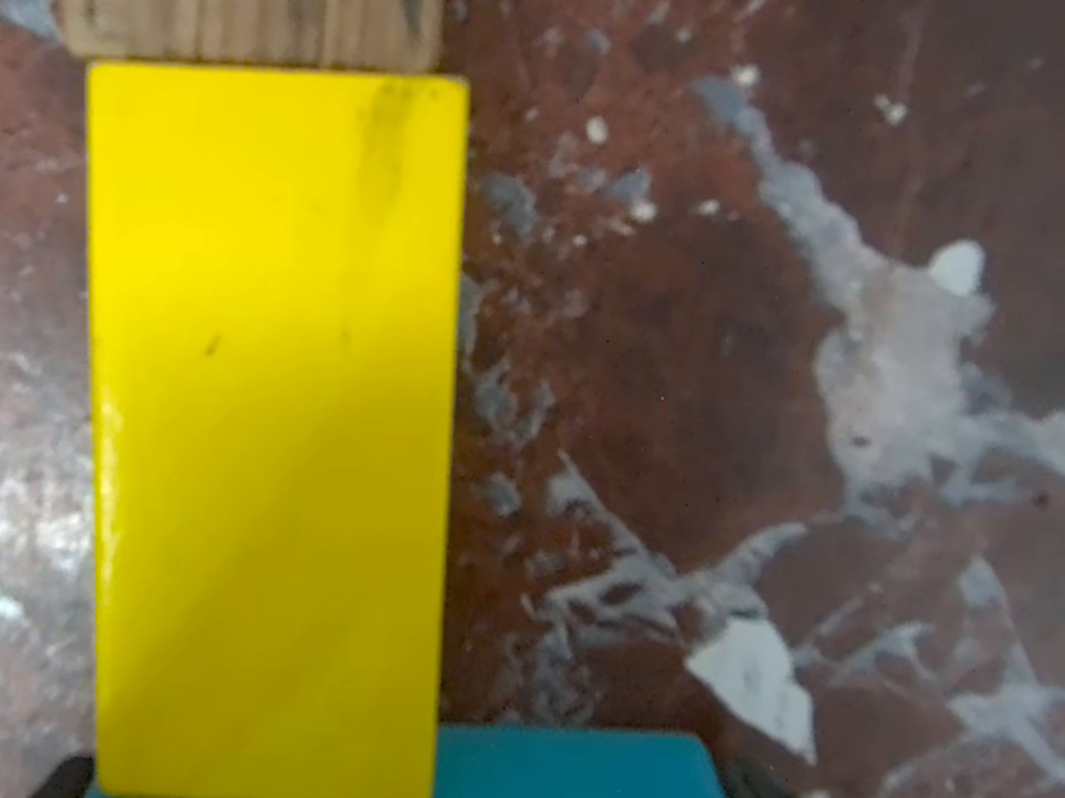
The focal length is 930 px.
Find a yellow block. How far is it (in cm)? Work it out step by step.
Position in the image: (271, 186)
Edge pixels: (96, 431), (448, 447)
Apparent span = √((448 - 96)² + (447 - 431)²) = 352 px
Physical span ≈ 2.9 cm
Depth = focal length × physical span / apparent span = 930 × 2.9 / 352 = 7.7 cm
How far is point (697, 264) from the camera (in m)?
0.09
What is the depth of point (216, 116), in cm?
7.4
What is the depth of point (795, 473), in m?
0.09
